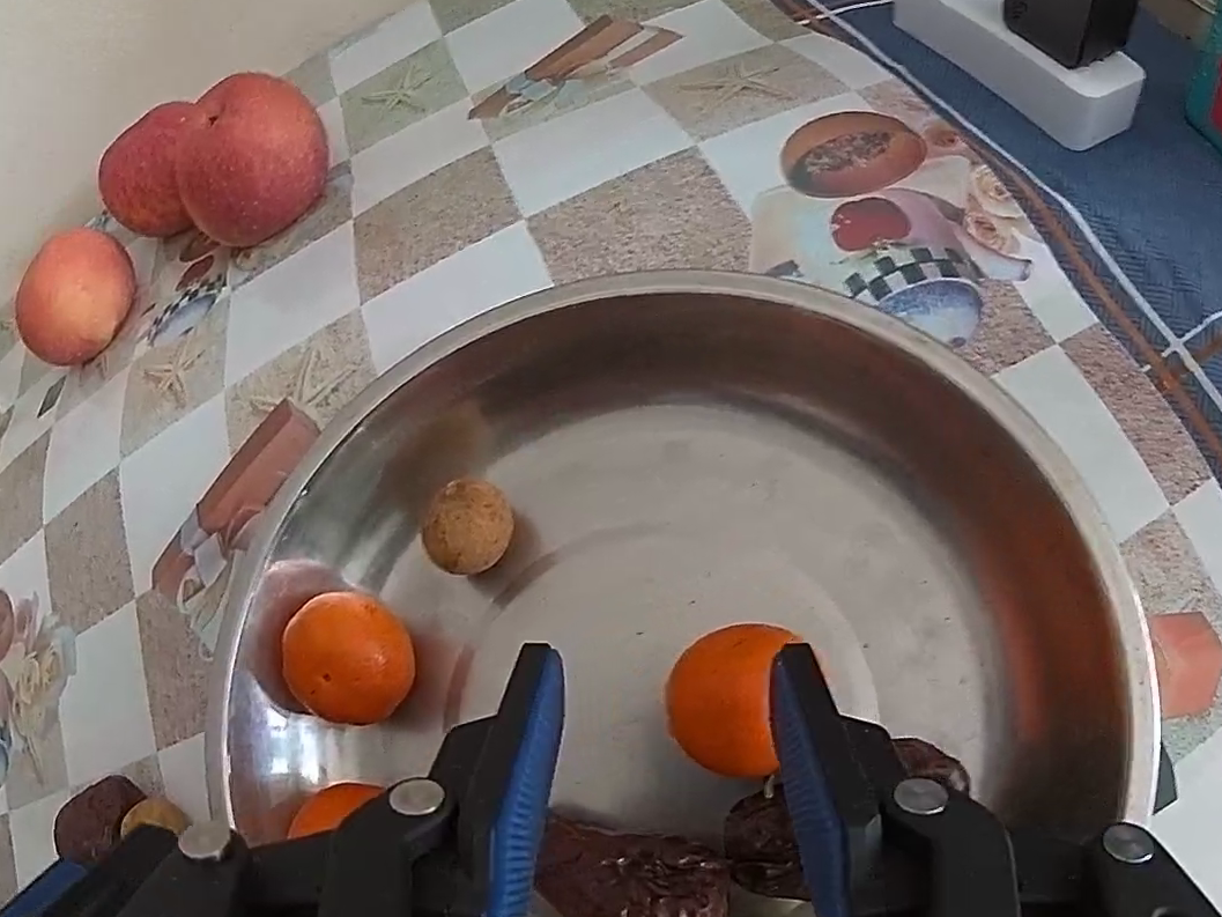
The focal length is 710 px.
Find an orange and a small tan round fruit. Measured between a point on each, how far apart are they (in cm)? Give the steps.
Orange: at (718, 687), depth ≈ 14.3 cm
Small tan round fruit: at (467, 525), depth ≈ 17.6 cm
Gap across the image ≈ 6.9 cm
Depth gap = 17.6 − 14.3 = 3.3 cm
Total distance = √(gap across the image² + depth gap²) = √(6.9² + 3.3²) = 7.6 cm
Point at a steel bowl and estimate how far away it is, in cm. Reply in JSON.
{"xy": [705, 452], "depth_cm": 19.2}
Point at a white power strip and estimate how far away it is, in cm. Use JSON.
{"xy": [949, 4], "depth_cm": 22.7}
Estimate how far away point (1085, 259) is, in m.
0.192
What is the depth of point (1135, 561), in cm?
15.9
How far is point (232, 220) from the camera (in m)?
0.248
